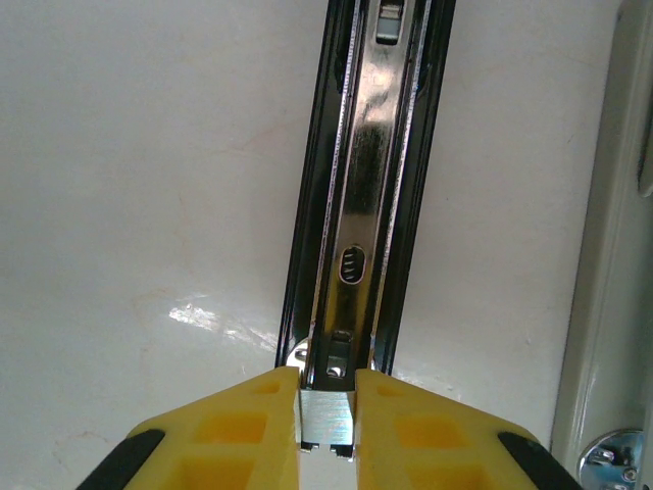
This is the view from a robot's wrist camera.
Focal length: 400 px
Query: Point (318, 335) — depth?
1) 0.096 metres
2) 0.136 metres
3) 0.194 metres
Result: 1) 0.096 metres
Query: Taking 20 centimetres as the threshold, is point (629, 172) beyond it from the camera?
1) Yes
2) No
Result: 2) No
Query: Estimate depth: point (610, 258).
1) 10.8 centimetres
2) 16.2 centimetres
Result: 1) 10.8 centimetres
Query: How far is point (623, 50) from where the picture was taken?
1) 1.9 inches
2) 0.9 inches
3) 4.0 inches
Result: 3) 4.0 inches
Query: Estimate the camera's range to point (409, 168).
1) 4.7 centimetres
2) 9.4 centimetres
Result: 2) 9.4 centimetres
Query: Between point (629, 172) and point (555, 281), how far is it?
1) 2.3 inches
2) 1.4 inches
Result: 2) 1.4 inches
